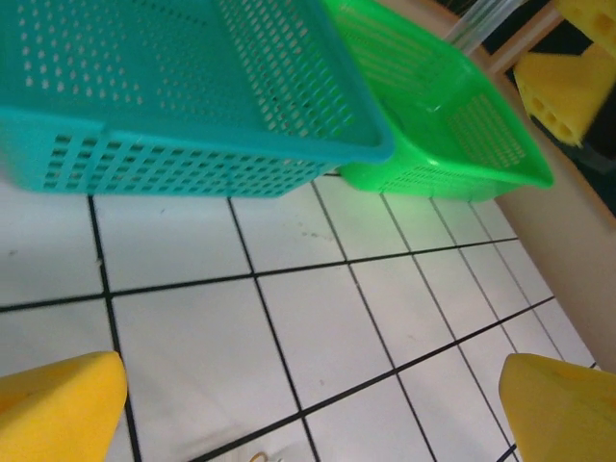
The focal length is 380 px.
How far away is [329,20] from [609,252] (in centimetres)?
54.5

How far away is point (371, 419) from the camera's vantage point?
0.27 m

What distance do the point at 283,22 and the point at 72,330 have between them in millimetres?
309

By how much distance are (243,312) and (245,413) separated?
64mm

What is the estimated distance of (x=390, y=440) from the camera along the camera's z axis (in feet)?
0.90

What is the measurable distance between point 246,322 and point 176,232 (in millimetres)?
79

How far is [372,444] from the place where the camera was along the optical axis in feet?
0.87

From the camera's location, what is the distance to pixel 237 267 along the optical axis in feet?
0.91

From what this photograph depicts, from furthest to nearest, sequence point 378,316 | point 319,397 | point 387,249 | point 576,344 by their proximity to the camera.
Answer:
1. point 576,344
2. point 387,249
3. point 378,316
4. point 319,397

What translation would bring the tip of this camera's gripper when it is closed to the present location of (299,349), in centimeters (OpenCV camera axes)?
(-0.6, 4.9, 17.7)

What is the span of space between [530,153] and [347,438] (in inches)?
19.42

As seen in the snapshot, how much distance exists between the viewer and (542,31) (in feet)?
2.06

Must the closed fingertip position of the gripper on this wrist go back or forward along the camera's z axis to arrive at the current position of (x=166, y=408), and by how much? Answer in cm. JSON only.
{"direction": "forward", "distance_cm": 11.1}

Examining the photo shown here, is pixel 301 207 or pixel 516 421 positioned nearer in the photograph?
pixel 516 421

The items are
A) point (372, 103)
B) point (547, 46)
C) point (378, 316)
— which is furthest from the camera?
point (547, 46)

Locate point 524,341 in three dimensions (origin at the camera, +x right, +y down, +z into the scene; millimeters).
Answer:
(260, 129, 449)

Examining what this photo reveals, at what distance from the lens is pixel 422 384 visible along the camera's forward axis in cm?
32.0

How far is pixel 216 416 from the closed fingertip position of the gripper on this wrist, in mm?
151

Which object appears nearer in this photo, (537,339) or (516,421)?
(516,421)

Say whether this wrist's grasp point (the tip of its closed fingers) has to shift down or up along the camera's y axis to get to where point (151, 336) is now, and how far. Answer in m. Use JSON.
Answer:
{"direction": "down", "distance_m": 0.026}

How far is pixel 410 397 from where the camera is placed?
305 millimetres

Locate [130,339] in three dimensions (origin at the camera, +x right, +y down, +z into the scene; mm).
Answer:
(-99, 60, 213)

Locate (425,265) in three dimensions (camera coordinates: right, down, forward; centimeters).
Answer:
(13.1, 3.5, 41.6)

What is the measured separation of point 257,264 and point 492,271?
0.35 meters

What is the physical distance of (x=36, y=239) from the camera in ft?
0.69

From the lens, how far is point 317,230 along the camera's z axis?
1.133 ft

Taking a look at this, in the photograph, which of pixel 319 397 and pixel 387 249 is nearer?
pixel 319 397
